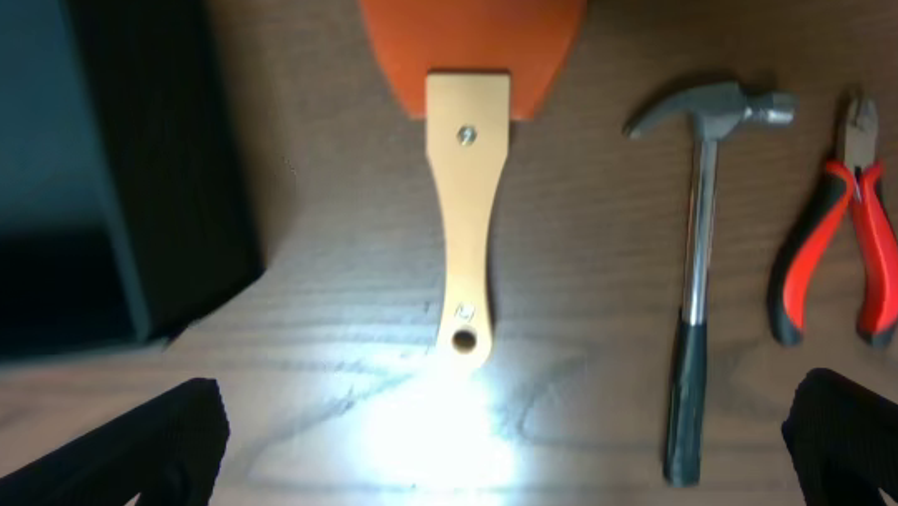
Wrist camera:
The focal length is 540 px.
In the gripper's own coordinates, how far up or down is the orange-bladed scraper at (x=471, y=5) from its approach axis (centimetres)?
6 centimetres up
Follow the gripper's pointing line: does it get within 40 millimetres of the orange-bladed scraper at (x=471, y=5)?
no
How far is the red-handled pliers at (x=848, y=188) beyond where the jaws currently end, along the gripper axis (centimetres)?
14 centimetres
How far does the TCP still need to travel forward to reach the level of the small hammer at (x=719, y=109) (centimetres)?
15 centimetres
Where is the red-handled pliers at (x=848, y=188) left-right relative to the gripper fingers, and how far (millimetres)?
156 millimetres right
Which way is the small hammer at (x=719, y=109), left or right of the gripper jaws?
right
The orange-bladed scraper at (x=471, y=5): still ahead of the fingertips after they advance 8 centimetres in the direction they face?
yes
